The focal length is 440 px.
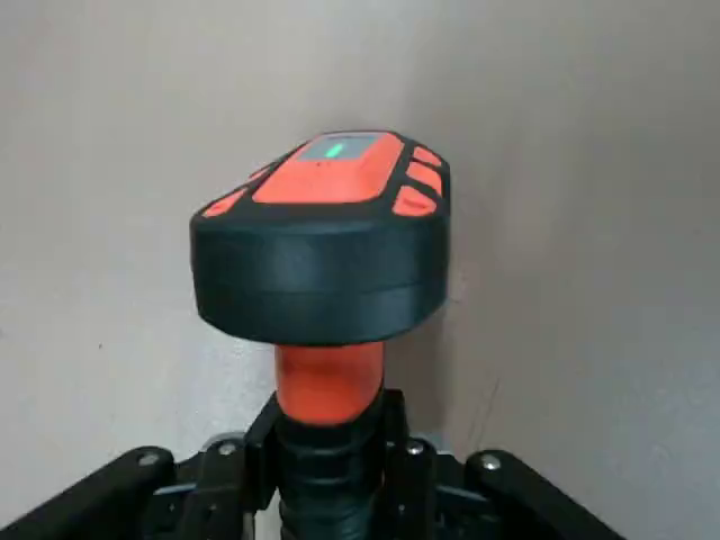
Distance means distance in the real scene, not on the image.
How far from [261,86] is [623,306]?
17.5cm

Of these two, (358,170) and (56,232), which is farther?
(56,232)

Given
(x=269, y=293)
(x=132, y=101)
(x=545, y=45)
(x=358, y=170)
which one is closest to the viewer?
(x=269, y=293)

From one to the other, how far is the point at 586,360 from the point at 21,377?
10.13 inches

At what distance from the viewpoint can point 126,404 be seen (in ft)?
0.665

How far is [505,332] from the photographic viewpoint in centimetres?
18.1

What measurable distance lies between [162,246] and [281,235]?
13.2cm

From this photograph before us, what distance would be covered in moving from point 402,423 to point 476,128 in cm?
11.8

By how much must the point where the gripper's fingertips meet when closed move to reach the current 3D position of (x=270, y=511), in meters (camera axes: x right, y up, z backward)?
(-0.033, -0.057, -0.042)

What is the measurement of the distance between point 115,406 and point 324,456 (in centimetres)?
14.0

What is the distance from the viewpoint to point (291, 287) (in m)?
0.085

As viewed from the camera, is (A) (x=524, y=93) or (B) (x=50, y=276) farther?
(B) (x=50, y=276)

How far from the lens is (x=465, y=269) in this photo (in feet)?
0.592

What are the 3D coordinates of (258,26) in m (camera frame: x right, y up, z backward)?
(-0.043, 0.105, -0.181)

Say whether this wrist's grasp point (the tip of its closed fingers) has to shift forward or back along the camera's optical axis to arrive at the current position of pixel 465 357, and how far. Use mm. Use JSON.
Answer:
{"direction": "forward", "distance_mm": 28}

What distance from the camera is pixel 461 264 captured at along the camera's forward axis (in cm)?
18.0

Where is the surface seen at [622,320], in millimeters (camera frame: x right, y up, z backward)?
(106, -18, -176)

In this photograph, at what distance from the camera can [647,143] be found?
0.554 ft

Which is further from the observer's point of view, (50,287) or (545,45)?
(50,287)

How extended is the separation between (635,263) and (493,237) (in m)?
0.057

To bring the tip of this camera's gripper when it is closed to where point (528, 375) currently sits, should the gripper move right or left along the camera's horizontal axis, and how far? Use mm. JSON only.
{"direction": "right", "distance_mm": 78}

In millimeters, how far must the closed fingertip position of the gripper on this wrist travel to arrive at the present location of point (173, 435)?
94

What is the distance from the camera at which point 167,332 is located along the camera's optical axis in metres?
0.197

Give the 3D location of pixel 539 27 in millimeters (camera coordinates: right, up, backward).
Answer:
(70, 98, -170)

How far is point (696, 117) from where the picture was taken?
0.166 metres

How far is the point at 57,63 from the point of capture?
0.192 metres

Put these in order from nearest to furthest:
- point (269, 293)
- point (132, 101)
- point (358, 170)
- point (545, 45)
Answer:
point (269, 293)
point (358, 170)
point (545, 45)
point (132, 101)
